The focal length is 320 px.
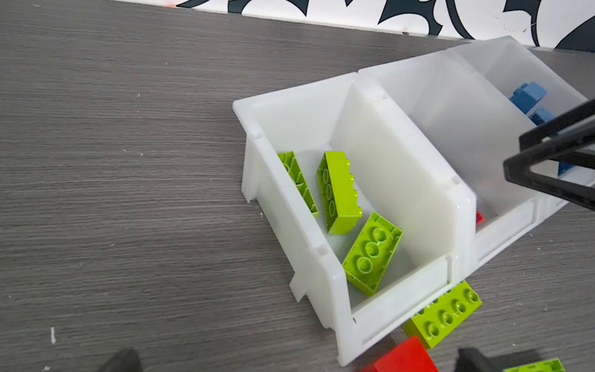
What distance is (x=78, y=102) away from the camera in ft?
1.02

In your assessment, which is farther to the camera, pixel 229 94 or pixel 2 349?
pixel 229 94

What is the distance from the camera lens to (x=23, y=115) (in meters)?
0.29

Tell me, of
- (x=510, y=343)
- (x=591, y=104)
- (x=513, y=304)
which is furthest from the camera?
(x=513, y=304)

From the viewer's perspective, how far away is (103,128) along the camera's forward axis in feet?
0.99

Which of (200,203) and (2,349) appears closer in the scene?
(2,349)

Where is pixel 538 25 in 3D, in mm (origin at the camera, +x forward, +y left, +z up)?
(594, -441, 275)

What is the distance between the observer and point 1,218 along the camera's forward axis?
24.0 centimetres

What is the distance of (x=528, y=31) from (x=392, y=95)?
0.46 m

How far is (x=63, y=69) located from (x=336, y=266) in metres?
0.34

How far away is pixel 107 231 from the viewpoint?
0.823 feet

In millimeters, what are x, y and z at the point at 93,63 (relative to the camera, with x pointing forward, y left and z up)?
(344, 219, 123)

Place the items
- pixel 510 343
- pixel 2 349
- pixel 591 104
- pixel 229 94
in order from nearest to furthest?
pixel 2 349 < pixel 591 104 < pixel 510 343 < pixel 229 94

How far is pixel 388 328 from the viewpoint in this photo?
221 millimetres

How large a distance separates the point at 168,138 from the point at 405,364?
0.27 metres

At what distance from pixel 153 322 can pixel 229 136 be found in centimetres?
17.5

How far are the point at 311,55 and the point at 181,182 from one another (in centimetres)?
24.6

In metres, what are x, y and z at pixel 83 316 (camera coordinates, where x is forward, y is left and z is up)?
(0.217, 0.145, -0.083)

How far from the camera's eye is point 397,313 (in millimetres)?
224

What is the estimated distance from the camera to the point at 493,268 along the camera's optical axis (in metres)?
0.31

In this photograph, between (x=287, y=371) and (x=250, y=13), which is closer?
(x=287, y=371)

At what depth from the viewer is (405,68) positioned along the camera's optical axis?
0.31m

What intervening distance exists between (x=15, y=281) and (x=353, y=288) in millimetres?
244
